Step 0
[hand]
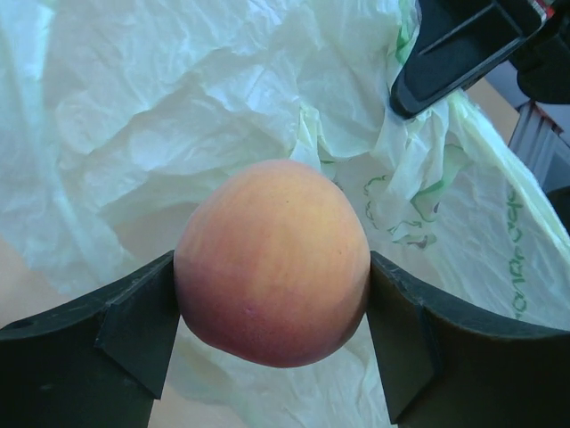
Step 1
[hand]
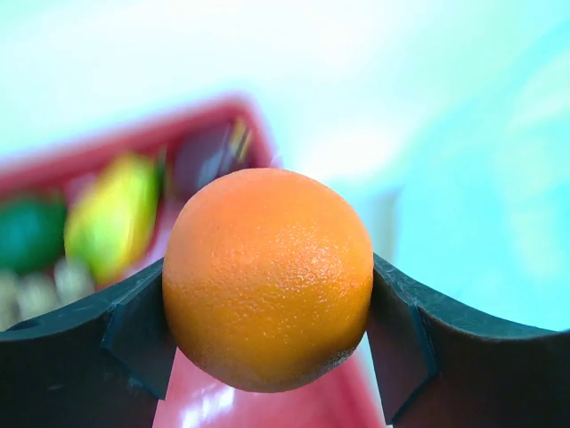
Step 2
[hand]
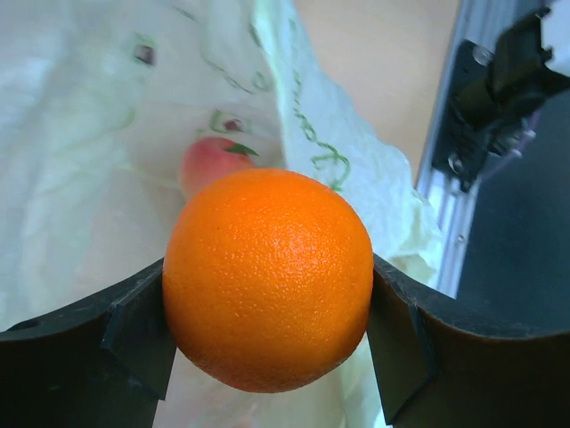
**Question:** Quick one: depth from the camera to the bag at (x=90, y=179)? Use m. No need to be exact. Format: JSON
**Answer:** {"value_m": 0.34}

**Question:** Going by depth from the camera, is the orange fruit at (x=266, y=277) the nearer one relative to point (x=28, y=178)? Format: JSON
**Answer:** {"value": true}

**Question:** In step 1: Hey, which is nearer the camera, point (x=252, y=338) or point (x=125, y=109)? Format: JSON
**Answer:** {"value": "point (x=252, y=338)"}

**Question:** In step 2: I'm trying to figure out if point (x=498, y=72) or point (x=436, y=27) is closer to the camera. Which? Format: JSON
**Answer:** {"value": "point (x=498, y=72)"}

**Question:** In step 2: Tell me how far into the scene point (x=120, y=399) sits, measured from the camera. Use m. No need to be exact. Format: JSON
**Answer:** {"value_m": 0.09}

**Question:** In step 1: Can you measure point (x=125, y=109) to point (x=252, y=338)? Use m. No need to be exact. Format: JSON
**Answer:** {"value_m": 0.35}

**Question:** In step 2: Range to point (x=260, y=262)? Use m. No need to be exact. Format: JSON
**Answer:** {"value_m": 0.10}

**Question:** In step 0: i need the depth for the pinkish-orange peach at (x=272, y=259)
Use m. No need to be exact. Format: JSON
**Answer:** {"value_m": 0.11}

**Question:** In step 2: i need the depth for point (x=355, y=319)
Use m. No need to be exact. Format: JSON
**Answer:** {"value_m": 0.11}

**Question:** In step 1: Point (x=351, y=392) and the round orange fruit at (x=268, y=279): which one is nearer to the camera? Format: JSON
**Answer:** {"value": "round orange fruit at (x=268, y=279)"}

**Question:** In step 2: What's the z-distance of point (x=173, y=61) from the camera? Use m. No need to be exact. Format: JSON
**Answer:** {"value_m": 0.38}

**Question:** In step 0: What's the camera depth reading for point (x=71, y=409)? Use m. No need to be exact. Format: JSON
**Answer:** {"value_m": 0.07}

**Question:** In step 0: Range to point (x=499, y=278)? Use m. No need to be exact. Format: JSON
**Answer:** {"value_m": 0.17}

